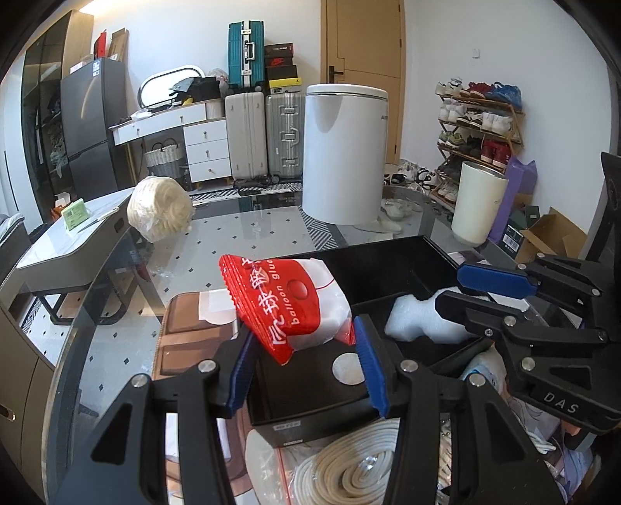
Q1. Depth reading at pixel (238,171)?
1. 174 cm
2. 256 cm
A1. 1

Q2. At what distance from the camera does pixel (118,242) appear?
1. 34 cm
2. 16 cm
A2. 1

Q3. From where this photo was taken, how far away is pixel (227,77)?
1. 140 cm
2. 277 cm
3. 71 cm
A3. 1

